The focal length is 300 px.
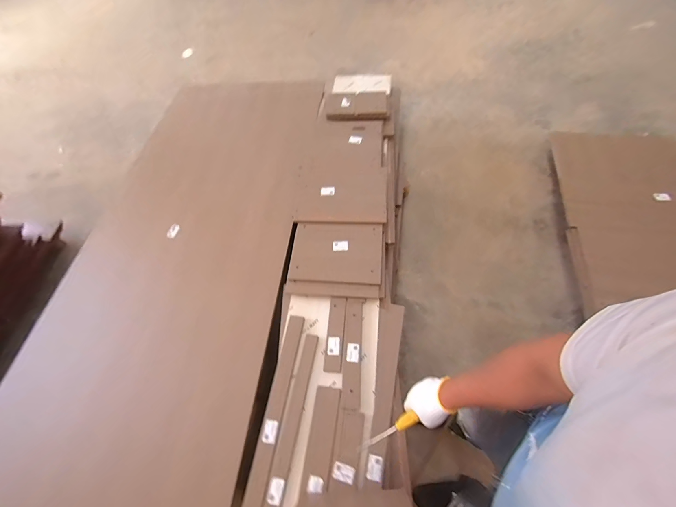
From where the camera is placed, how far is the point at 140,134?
227.2 centimetres

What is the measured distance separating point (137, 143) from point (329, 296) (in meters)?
2.097

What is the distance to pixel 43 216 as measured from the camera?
212.7cm

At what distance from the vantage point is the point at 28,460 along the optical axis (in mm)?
1033

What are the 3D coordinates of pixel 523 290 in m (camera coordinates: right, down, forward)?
(0.885, 0.175, 1.447)

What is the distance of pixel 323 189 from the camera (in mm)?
1313

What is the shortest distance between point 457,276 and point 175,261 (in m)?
1.452

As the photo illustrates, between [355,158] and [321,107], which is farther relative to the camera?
[321,107]

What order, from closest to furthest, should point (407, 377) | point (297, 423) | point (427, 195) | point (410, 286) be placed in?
point (297, 423) → point (407, 377) → point (410, 286) → point (427, 195)

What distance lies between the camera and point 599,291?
1.382 metres

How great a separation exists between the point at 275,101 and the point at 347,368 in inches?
54.83

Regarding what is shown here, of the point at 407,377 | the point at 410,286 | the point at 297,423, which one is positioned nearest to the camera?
the point at 297,423

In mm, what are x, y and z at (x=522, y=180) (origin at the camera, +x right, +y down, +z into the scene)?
(1018, -400, 1675)

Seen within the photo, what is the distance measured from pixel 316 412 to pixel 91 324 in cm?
113.4

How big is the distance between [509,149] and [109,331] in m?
2.269

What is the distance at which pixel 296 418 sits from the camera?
0.974 meters

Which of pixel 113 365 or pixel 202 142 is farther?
pixel 202 142

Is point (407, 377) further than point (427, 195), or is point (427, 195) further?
point (427, 195)

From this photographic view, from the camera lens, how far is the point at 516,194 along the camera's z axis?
1659 millimetres

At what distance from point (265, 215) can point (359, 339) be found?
0.956m

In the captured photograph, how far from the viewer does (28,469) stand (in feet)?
3.351

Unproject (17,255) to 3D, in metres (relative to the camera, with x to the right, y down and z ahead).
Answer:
(-1.532, 0.010, 1.452)

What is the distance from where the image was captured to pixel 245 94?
5.496 ft
